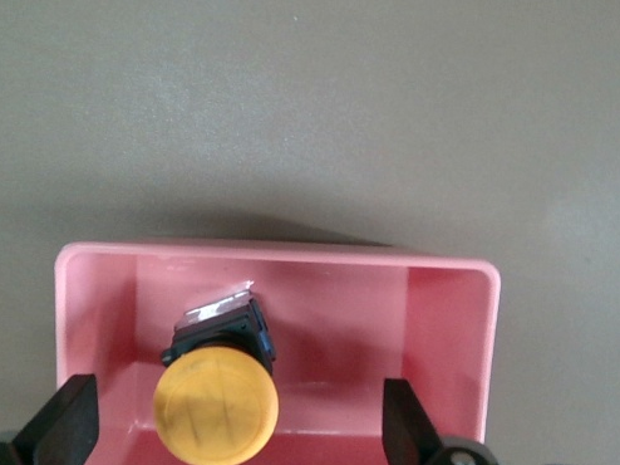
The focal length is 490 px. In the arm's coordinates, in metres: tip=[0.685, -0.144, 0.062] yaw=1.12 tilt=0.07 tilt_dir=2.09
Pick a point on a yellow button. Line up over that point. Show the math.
Yellow button: pixel (215, 406)
Going straight down, the gripper lands at: (244, 390)
Offset right in the picture ≈ -0.008 m
Offset up in the picture ≈ 0.001 m
Picture right, in the arm's axes = (cos(yaw), sin(yaw)) = (cos(1.12), sin(1.12)) = (0.436, 0.900)
Picture up, in the arm's axes = (-sin(yaw), cos(yaw)) = (-0.900, 0.436)
Move = offset right × picture right + offset up × picture up = -0.008 × (0.436, 0.900) + 0.001 × (-0.900, 0.436) = (-0.004, -0.007) m
Target = tip + move = (0.685, -0.144) + (-0.004, -0.007) = (0.681, -0.151) m
Distance to move = √((-0.004)² + (-0.007)²) = 0.008 m
Already lined up (within 0.02 m)? 0.008 < 0.02, so yes
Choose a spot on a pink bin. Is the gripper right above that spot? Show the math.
Pink bin: pixel (274, 255)
Going straight down, the gripper lands at: (244, 390)
Offset right in the picture ≈ 0.010 m
Offset up in the picture ≈ 0.045 m
Picture right, in the arm's axes = (cos(yaw), sin(yaw)) = (cos(1.12), sin(1.12)) = (0.436, 0.900)
Picture up, in the arm's axes = (-sin(yaw), cos(yaw)) = (-0.900, 0.436)
Move = offset right × picture right + offset up × picture up = 0.010 × (0.436, 0.900) + 0.045 × (-0.900, 0.436) = (-0.036, 0.029) m
Target = tip + move = (0.685, -0.144) + (-0.036, 0.029) = (0.649, -0.115) m
Distance to move = √((-0.036)² + 0.029²) = 0.046 m
Lined up (within 0.02 m)? 0.046 ≥ 0.02, so no
